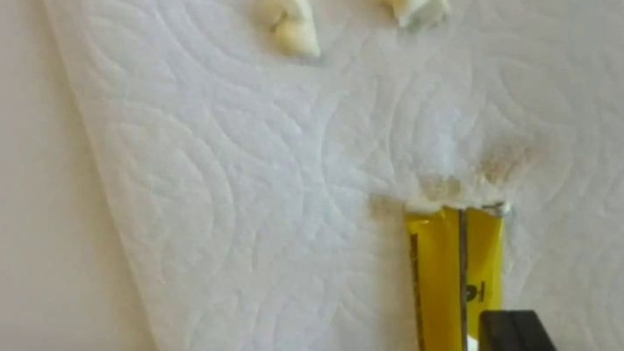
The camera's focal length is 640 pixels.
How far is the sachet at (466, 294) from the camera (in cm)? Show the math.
Physical size: about 2.5 cm
Endpoints: (415, 299), (501, 292)
Size in the image = sqrt((501 - 415)^2 + (299 - 292)^2) = 86 px
Distance from the camera = focal length * physical size / size in the image = 640 * 2.5 / 86 = 18.6 cm
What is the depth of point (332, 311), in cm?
19.4
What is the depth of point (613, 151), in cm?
17.6
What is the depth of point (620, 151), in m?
0.175
